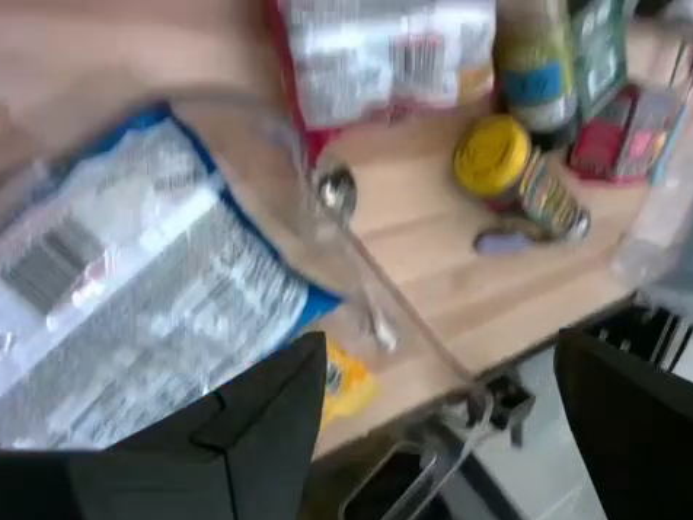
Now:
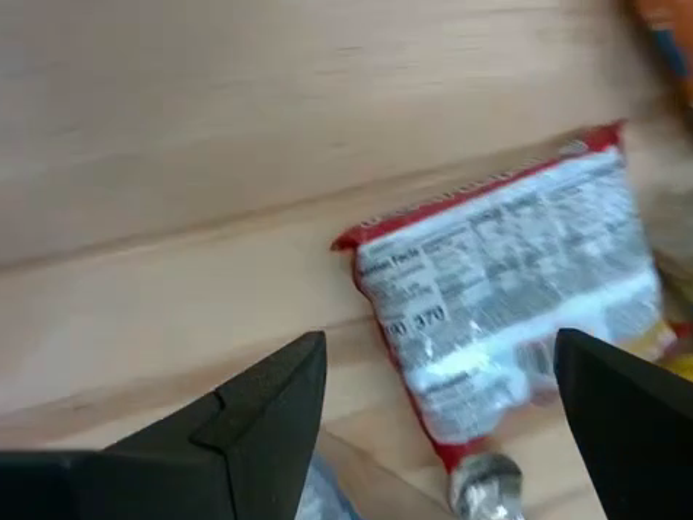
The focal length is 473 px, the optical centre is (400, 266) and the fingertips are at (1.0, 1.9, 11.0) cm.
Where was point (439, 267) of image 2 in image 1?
out of view
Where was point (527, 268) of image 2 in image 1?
out of view
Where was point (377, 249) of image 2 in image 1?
out of view
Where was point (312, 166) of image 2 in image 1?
out of view
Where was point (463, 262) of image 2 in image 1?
out of view
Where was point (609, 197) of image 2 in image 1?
out of view
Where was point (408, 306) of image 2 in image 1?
out of view
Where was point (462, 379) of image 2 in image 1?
[342, 54]
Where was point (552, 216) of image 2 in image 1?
out of view
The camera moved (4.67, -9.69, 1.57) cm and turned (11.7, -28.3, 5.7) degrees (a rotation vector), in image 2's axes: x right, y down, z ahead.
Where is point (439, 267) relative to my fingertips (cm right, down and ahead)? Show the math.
Same point in image 1: out of view, so can't triangulate
Estimated depth: about 18.4 cm
Right of the camera = (x - centre x) * depth / focal length = (439 - 400) * 18.4 / 473 = 1.5 cm
Down from the camera = (y - centre y) * depth / focal length = (267 - 266) * 18.4 / 473 = 0.0 cm
Offset = (right, down, depth) - fingertips = (1.5, 0.0, 18.4) - (1.0, 1.9, 11.0) = (0.5, -1.9, 7.4) cm
Between the fingers? no
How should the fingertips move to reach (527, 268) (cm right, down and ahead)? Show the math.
Same point in image 1: out of view, so can't triangulate
Estimated depth: about 18.8 cm
Right of the camera = (x - centre x) * depth / focal length = (527 - 400) * 18.8 / 473 = 5.0 cm
Down from the camera = (y - centre y) * depth / focal length = (268 - 266) * 18.8 / 473 = 0.1 cm
Offset = (right, down, depth) - fingertips = (5.0, 0.1, 18.8) - (1.0, 1.9, 11.0) = (4.0, -1.8, 7.8) cm
Between the fingers? no
